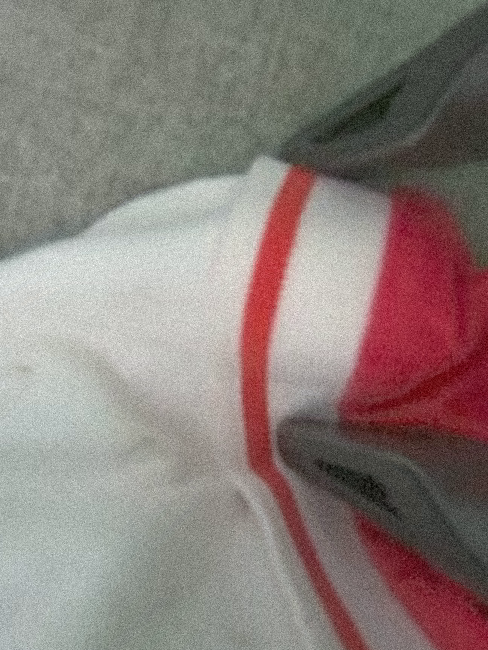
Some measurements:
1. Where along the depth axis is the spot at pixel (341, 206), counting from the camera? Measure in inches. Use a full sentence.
The depth of the spot at pixel (341, 206) is 3.5 inches.
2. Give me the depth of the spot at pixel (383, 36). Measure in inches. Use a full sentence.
The camera sees the spot at pixel (383, 36) at a depth of 3.5 inches.
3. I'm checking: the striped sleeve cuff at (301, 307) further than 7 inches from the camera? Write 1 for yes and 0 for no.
0
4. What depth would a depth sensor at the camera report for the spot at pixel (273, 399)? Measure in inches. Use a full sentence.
The distance from the camera to the spot at pixel (273, 399) comes out to 3.7 inches.
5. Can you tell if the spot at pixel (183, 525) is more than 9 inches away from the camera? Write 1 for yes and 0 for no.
0
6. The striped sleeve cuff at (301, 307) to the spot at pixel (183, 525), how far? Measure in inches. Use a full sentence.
The spot at pixel (183, 525) lies at a distance from the striped sleeve cuff at (301, 307) of about 1.3 inches.
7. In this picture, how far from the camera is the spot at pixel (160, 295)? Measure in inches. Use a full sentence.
From the lens, the spot at pixel (160, 295) is about 3.6 inches away.
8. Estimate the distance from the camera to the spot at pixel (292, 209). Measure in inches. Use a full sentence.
In camera coordinates, the spot at pixel (292, 209) has a depth of 3.5 inches.
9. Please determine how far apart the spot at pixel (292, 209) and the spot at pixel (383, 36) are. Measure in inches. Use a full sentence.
The distance of the spot at pixel (292, 209) from the spot at pixel (383, 36) is about 1.0 inches.
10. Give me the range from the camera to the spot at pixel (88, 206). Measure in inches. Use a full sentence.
Seen from the camera, the spot at pixel (88, 206) lies at a depth of 3.6 inches.
